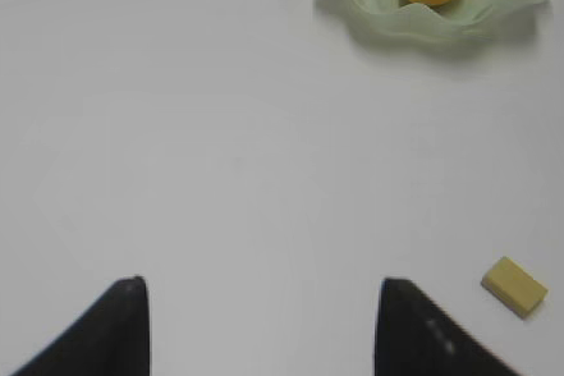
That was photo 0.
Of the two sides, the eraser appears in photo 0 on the right.
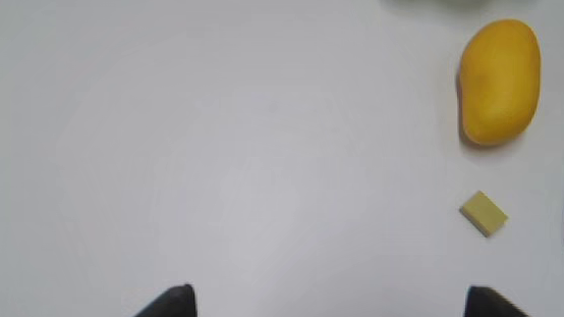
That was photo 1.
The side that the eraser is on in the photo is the right.
